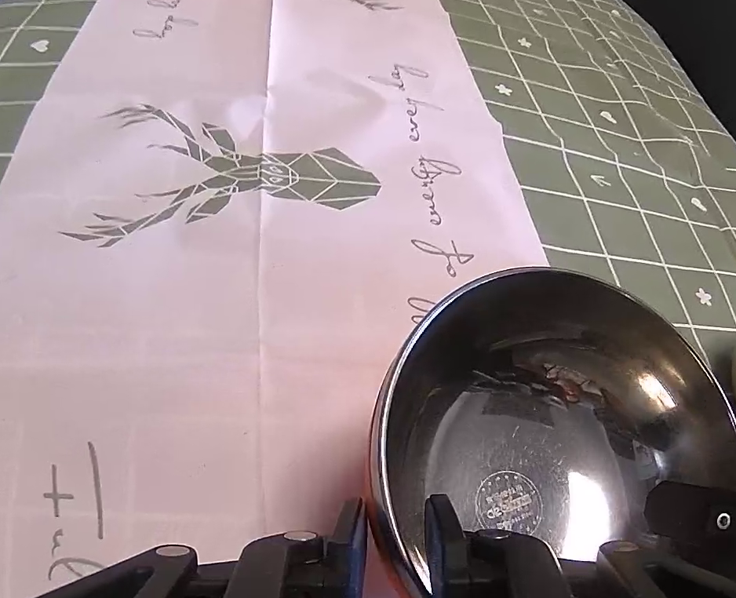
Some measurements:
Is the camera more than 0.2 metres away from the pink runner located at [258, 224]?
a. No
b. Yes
b. Yes
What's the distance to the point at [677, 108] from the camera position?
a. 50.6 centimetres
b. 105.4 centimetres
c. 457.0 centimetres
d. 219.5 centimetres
a. 50.6 centimetres
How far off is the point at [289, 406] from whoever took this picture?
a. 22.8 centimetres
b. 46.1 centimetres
a. 22.8 centimetres
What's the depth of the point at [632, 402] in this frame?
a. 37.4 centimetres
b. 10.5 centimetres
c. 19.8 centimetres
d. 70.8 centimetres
c. 19.8 centimetres
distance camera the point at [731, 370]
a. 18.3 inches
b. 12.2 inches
b. 12.2 inches
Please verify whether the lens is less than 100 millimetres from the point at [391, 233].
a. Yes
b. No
b. No
